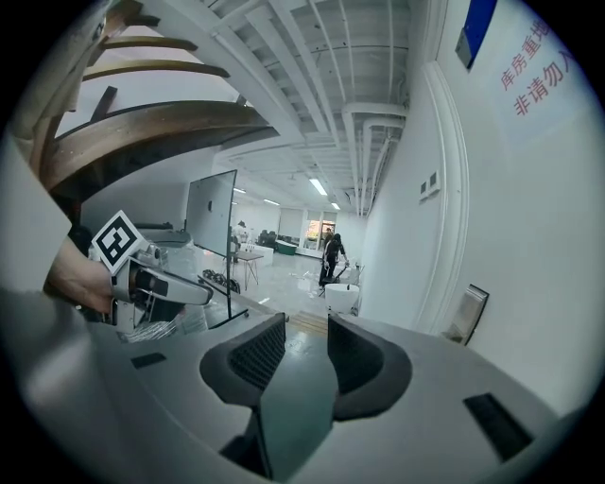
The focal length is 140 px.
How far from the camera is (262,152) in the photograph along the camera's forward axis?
1956mm

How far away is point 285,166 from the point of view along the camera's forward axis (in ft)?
9.226

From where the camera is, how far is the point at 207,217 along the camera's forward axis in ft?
4.820

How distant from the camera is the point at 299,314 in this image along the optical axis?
7.382 feet

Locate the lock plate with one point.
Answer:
(471, 313)

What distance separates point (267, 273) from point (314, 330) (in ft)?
8.236

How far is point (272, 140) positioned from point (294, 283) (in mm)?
3202

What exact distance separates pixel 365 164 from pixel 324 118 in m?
0.875

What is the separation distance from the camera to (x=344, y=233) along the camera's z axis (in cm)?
465.0

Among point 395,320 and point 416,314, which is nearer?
point 416,314

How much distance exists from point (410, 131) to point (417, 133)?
18.2 cm

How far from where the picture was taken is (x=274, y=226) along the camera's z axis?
4.698 meters

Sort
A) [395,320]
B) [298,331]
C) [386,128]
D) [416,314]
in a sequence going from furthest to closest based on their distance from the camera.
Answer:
[298,331], [386,128], [395,320], [416,314]

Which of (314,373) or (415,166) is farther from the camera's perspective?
(314,373)

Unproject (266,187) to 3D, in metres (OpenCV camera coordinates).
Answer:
(-1.185, -1.779, 4.111)

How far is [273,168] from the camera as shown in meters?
2.997

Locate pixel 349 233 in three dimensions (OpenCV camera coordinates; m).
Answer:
(1.472, -0.424, 4.612)

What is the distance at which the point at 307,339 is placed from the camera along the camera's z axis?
5.051ft
